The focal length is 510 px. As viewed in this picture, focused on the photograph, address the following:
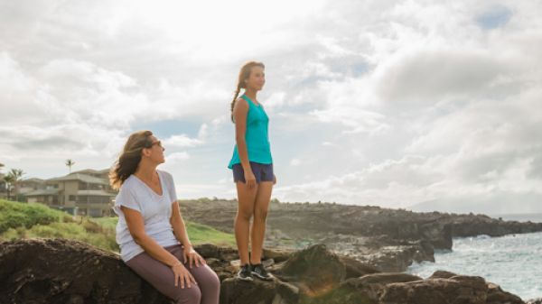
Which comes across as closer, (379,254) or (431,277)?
(431,277)

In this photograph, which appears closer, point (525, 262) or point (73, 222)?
point (73, 222)

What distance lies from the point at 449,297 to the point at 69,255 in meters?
4.27

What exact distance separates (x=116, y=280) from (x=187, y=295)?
926mm

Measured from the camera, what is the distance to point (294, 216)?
196 ft

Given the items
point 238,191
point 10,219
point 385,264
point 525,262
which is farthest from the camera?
point 525,262

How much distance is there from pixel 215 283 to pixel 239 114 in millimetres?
2128

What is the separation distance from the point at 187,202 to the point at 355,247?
24.8m

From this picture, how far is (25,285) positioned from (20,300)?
5.6 inches

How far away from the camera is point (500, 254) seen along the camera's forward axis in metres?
49.0

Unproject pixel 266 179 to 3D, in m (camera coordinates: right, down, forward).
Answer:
(-0.05, 0.32, 6.02)

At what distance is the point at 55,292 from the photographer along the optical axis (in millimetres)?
4785

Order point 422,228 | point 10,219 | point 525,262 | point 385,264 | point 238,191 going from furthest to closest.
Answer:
point 422,228 > point 525,262 > point 385,264 > point 10,219 > point 238,191

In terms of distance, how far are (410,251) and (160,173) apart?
33.6m

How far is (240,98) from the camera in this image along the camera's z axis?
6.02 metres

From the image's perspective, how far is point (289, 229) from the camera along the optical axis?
55.5 metres

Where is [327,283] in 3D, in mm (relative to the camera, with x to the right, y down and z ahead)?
(698, 1630, 6328)

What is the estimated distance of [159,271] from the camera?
4469 millimetres

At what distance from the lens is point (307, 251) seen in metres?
6.52

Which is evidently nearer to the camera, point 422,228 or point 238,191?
point 238,191

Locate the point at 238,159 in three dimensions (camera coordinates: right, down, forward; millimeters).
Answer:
(-384, 84, 5957)

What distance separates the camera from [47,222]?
72.1ft

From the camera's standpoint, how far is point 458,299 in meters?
6.05
